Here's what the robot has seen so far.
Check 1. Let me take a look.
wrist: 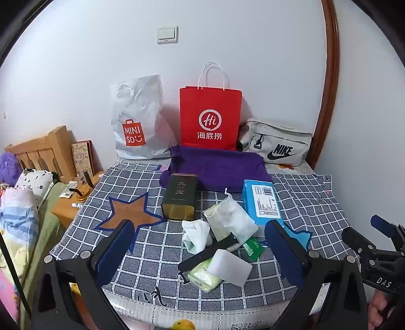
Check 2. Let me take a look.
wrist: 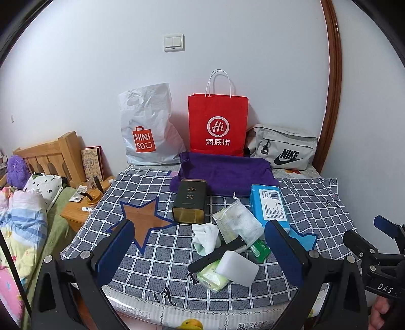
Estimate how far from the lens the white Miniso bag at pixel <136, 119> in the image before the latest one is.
47.0cm or so.
